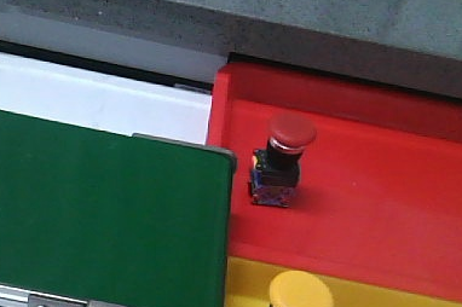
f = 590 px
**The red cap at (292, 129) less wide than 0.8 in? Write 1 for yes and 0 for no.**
0

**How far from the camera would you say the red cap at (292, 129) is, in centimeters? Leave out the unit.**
45.6

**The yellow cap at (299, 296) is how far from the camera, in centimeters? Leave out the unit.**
34.4

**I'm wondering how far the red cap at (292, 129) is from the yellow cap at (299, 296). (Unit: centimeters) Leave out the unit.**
15.8

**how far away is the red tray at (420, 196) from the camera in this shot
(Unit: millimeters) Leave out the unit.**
537

